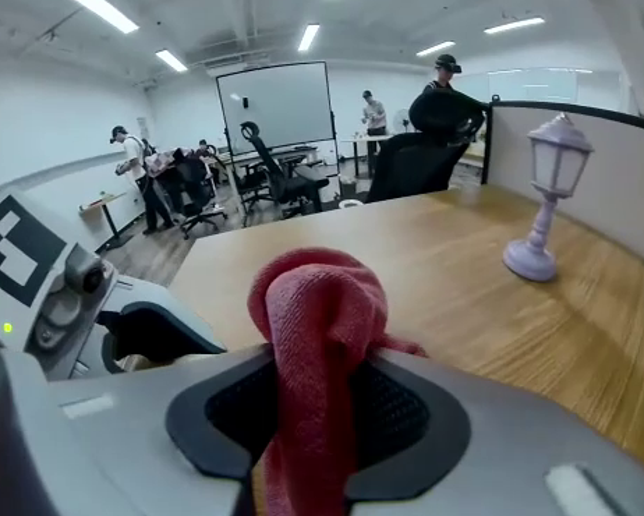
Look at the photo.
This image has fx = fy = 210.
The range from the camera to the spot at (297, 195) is 2.16 m.
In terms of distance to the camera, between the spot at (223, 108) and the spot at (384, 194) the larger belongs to the spot at (223, 108).
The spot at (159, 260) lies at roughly 2.15 m from the camera.
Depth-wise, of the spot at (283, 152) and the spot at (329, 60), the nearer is the spot at (283, 152).
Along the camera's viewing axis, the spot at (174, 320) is 0.15 m out.
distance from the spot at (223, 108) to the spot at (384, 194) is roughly 2.26 m
